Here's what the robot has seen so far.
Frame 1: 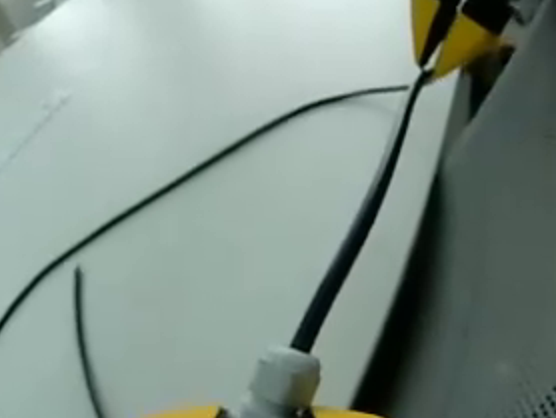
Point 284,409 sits 10.7 cm from the camera.
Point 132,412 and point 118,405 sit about 1.4 cm from each other.
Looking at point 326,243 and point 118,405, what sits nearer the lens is point 118,405.
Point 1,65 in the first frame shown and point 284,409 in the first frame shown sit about 117.5 cm from each other.
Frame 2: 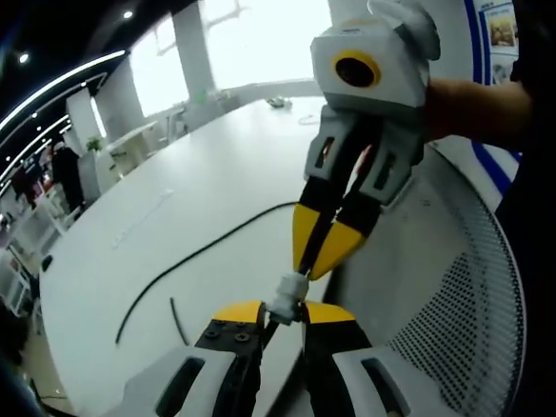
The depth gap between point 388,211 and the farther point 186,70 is 190.0 cm.
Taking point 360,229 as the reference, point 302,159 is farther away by 53.7 cm.
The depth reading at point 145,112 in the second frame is 305.3 cm.
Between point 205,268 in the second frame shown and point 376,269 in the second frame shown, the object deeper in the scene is point 205,268 in the second frame shown.
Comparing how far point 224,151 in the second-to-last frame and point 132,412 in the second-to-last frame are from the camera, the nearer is point 132,412 in the second-to-last frame.
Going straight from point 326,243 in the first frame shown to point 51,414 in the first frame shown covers 26.5 cm.
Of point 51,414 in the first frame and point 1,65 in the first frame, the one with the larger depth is point 1,65 in the first frame.
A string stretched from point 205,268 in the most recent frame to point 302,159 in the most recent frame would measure 45.9 cm.
